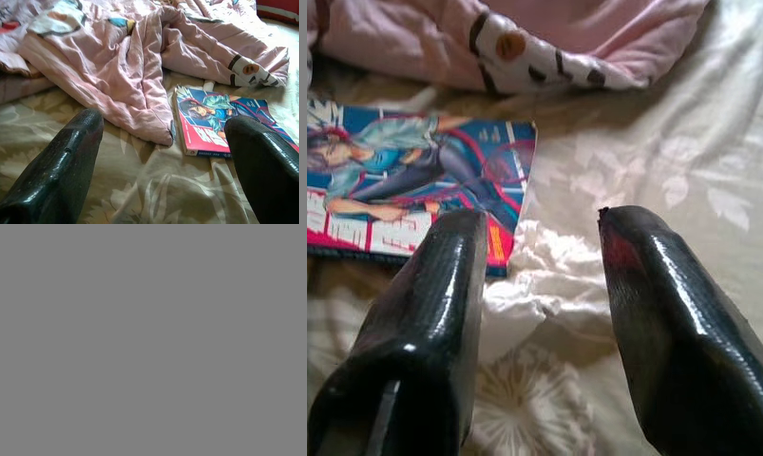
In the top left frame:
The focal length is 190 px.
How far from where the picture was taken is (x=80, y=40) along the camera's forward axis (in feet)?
1.062

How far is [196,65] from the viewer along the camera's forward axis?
0.413 meters

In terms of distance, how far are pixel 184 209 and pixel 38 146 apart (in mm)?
218

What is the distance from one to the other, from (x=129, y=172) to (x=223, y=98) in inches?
9.43

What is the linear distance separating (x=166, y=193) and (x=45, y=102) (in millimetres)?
231

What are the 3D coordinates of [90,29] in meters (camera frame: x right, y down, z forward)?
(-0.121, -0.160, 0.356)

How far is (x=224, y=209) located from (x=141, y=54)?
0.960 ft

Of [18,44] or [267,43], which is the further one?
[267,43]

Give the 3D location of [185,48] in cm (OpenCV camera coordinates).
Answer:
(7.1, -14.0, 40.8)

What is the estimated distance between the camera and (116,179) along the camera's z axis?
9.86 inches

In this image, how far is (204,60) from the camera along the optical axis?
0.423 meters

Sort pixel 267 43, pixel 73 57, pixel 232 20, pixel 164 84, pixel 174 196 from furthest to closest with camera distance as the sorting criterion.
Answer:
pixel 232 20
pixel 267 43
pixel 164 84
pixel 73 57
pixel 174 196

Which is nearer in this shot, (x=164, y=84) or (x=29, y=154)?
(x=29, y=154)

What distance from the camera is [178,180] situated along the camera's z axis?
258 millimetres

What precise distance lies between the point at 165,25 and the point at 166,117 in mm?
232

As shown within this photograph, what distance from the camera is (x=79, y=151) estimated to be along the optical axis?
6.6cm

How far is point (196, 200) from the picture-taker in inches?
9.87

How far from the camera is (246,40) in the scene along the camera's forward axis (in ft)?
1.548

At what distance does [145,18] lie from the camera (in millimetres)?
389

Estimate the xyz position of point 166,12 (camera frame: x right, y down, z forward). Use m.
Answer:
(0.029, -0.217, 0.399)

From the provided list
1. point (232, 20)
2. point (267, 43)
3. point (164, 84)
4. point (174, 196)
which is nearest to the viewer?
point (174, 196)

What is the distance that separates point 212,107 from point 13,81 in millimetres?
331

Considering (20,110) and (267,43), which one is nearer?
(20,110)
